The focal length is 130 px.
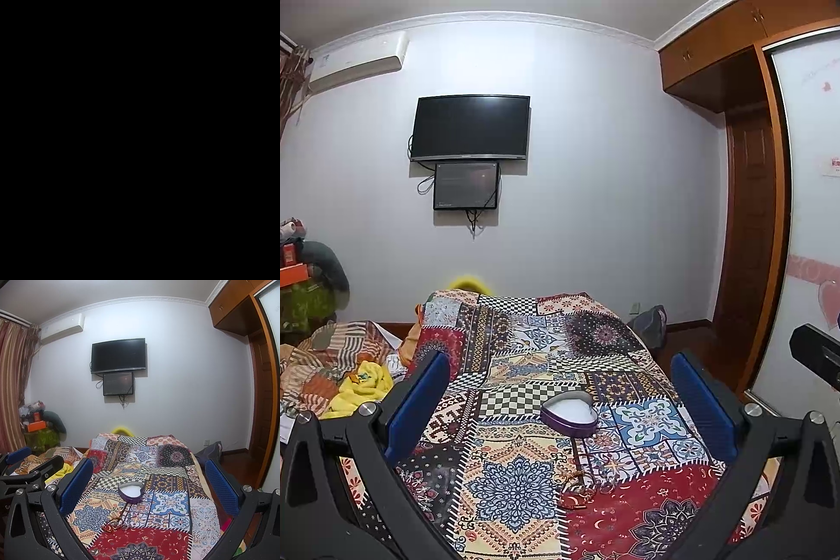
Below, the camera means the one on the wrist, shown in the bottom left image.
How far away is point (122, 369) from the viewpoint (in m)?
1.585

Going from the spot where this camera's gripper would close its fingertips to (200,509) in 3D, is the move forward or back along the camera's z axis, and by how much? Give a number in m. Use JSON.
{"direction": "forward", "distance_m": 0.210}

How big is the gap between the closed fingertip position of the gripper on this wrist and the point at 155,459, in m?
0.790

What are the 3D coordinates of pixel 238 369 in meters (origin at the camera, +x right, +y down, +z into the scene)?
(1.506, -0.801, 1.526)

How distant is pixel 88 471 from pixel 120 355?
5.583 ft

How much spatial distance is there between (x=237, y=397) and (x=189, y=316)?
1.433 metres

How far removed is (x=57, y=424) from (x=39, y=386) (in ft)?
2.722

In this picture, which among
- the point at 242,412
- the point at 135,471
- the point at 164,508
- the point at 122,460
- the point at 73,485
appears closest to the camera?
the point at 73,485

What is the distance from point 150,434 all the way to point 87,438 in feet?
3.060

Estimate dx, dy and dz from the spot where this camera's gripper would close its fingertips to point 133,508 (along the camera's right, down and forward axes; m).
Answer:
(-0.034, 0.256, 0.246)

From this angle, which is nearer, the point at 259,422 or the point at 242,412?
the point at 259,422

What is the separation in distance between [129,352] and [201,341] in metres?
1.037

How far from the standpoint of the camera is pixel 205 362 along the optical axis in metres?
1.558

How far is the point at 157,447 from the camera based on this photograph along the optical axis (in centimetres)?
101.0

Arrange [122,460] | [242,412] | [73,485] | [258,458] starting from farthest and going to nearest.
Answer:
[242,412]
[258,458]
[122,460]
[73,485]

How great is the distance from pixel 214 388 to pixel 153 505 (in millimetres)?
1753

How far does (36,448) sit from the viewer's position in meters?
1.415

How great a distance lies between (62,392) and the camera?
173.7 cm

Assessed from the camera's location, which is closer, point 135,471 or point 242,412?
point 135,471

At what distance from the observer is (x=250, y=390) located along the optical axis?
5.143ft

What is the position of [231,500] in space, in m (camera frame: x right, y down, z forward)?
(0.059, 0.053, 0.060)

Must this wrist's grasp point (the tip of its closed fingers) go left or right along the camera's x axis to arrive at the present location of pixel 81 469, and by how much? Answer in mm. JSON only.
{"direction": "left", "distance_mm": 55}

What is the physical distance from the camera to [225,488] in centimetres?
7.0

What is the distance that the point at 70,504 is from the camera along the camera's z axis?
66 mm

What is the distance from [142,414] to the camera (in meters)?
1.749

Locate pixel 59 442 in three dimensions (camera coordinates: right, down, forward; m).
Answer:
(-1.321, 0.352, 1.875)
